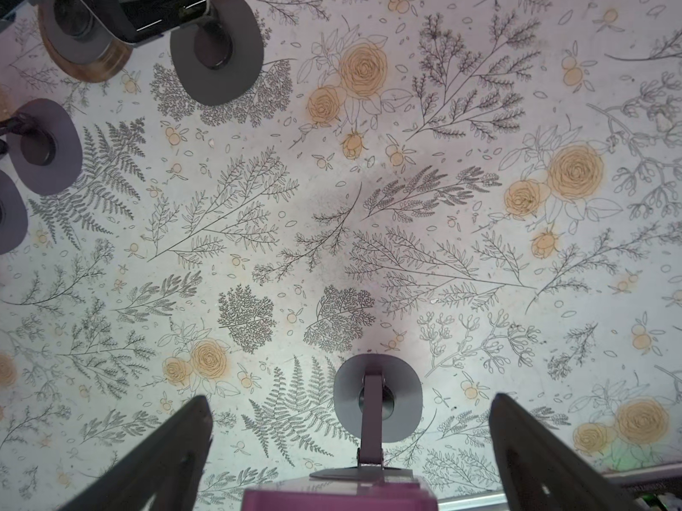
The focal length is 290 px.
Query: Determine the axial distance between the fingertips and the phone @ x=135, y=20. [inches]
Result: 6.6in
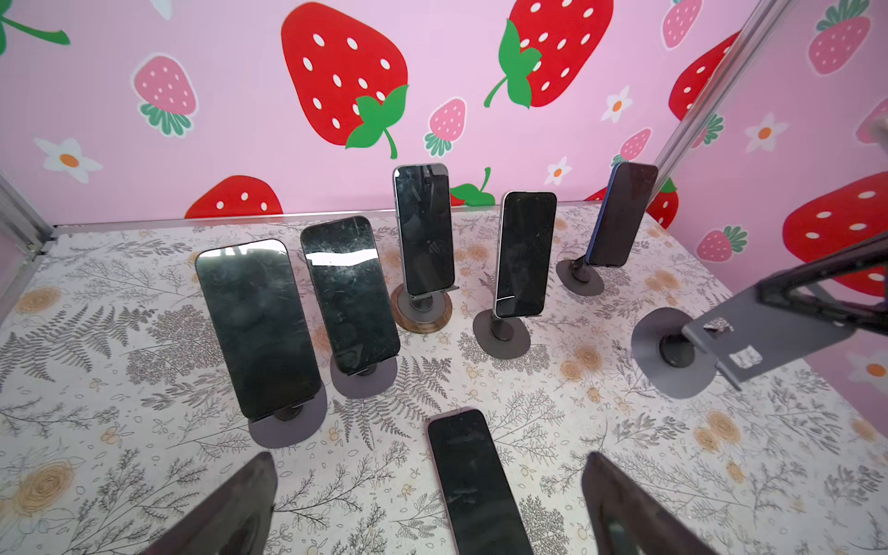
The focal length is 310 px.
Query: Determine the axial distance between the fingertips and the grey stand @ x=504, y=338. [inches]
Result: 12.1in
